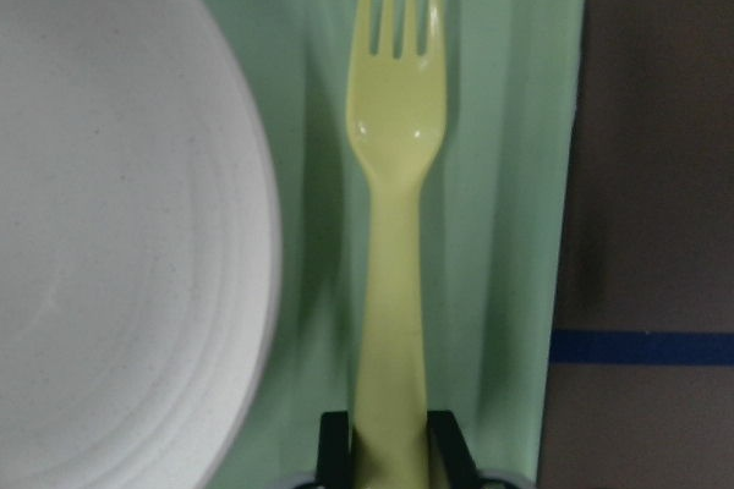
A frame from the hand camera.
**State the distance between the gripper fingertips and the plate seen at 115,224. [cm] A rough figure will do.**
10 centimeters

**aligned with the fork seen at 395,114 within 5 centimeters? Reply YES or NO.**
NO

